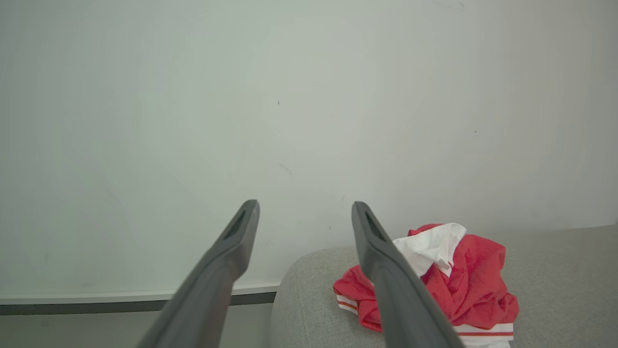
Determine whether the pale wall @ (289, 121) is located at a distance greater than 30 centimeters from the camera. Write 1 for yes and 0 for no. 1
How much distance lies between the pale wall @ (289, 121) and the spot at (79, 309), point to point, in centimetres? about 79.2 centimeters
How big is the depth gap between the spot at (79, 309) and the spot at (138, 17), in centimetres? about 19.3 centimeters
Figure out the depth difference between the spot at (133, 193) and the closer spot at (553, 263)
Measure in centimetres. about 19.8 centimeters
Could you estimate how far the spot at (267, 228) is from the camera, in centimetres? about 65.6 centimeters
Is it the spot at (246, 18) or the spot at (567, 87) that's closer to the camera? the spot at (246, 18)
